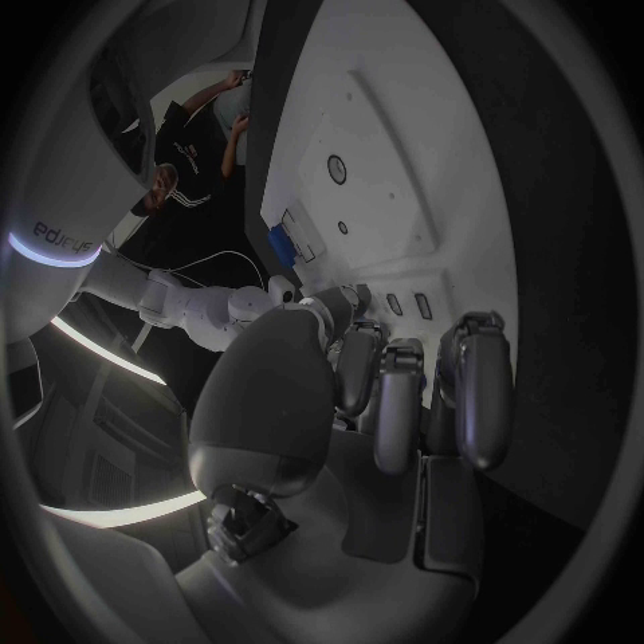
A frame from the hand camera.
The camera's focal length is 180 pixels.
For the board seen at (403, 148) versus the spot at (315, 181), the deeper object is the spot at (315, 181).
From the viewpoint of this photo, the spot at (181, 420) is 207.7 cm away.
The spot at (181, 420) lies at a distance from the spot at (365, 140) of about 320.4 cm.
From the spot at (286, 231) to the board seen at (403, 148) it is 21.8 cm.
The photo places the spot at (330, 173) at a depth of 14.1 cm.
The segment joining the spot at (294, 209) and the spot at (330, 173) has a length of 8.9 cm.
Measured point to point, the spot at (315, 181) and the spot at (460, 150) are 13.3 cm apart.
